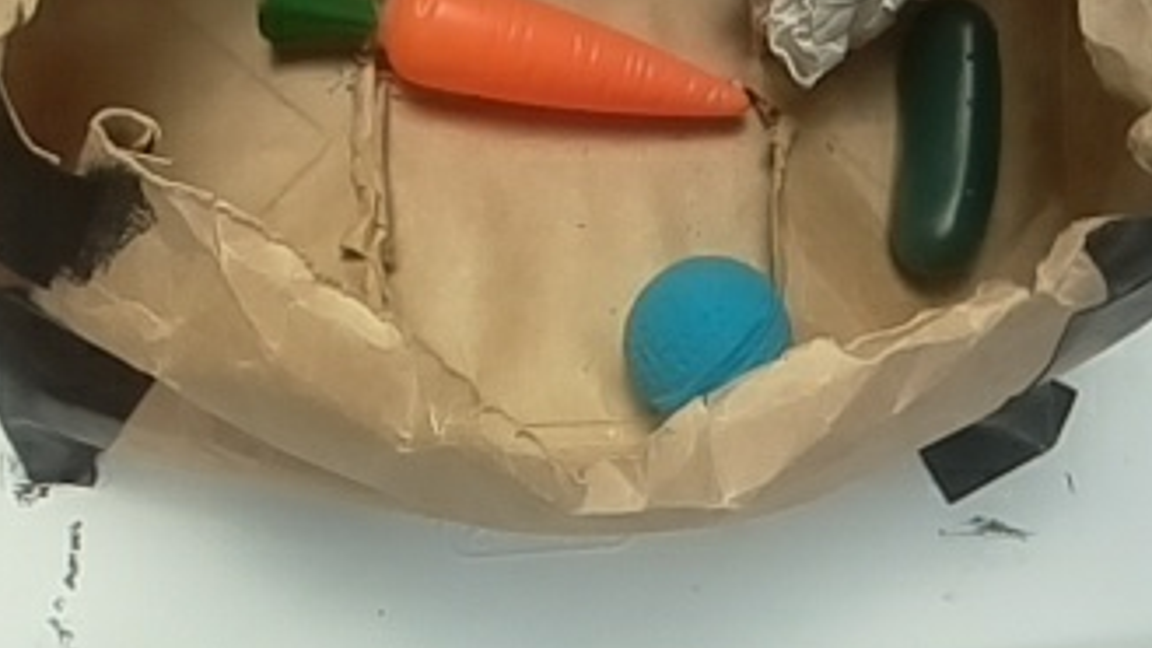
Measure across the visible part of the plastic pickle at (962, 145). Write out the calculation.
Actual span: about 2.4 cm
Edge pixels: (897, 143), (998, 147)
Apparent span = sqrt((998 - 897)^2 + (147 - 143)^2) = 101 px
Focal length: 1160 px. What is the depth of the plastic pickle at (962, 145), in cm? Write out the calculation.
Distance from the camera = focal length * actual span / apparent span = 1160 * 2.4 / 101 = 27.6 cm
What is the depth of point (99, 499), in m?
0.289
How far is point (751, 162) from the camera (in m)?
0.300
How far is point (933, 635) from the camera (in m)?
0.292
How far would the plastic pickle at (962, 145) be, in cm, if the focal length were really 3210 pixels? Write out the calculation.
Distance from the camera = focal length * actual span / apparent span = 3210 * 2.4 / 101 = 76.3 cm
